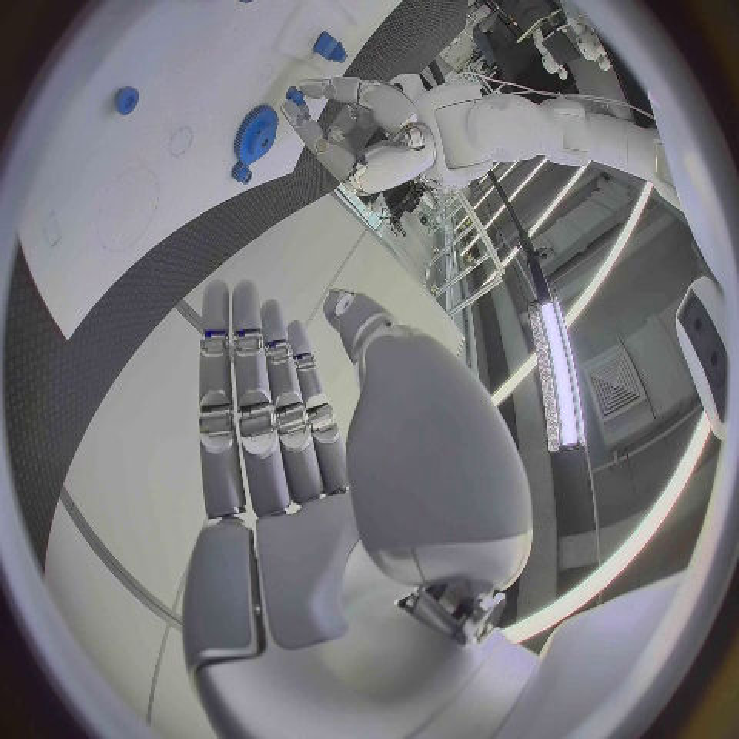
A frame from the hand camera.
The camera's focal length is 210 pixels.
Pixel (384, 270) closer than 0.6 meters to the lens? no
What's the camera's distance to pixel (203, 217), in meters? That's 0.189 meters.
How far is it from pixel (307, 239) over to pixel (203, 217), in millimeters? About 648 millimeters apart.
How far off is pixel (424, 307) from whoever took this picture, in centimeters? Approximately 100.4 centimeters.
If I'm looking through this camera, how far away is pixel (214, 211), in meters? Pixel (214, 211) sits about 0.202 meters away.
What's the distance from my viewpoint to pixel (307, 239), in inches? Depth: 30.5 inches.
